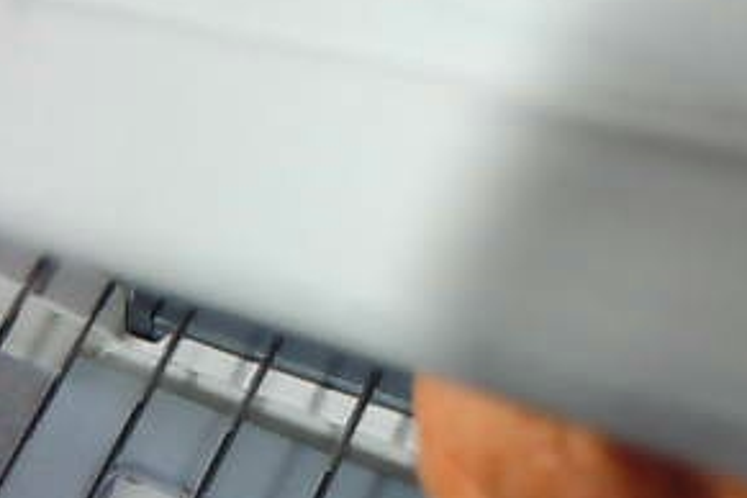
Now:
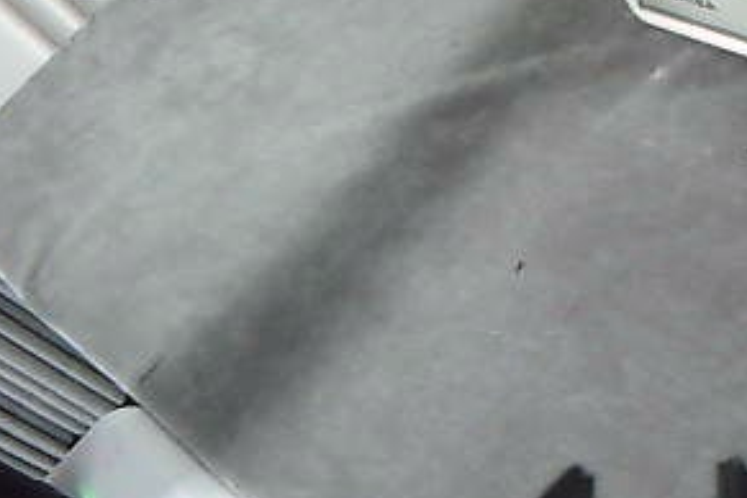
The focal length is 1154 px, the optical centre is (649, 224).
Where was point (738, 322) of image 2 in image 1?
out of view
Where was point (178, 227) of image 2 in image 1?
out of view
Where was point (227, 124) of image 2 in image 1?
out of view
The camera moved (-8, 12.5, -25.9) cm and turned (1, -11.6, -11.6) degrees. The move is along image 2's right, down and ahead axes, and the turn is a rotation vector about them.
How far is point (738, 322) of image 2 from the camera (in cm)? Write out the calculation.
Match in image 1: out of view, so can't triangulate
Estimated depth ≈ 48.1 cm
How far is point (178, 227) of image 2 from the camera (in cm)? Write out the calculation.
Match in image 1: out of view, so can't triangulate
Estimated depth ≈ 67.0 cm
